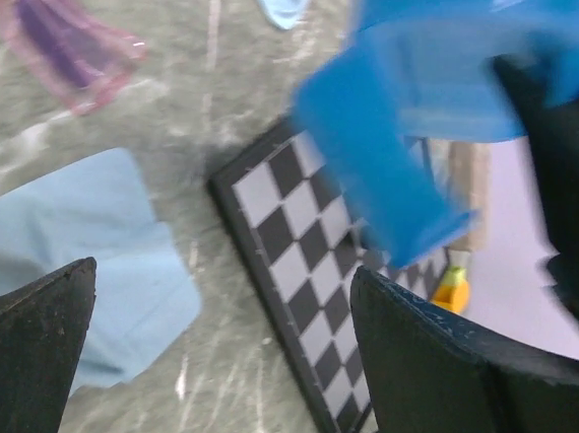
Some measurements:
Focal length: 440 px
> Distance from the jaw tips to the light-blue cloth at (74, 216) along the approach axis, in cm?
Approx. 7.0cm.
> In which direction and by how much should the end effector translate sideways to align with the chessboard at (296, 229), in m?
0.049m to the right.
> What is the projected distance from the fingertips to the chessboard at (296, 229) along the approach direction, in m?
Approx. 0.132m.
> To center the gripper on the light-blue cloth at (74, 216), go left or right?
Left.
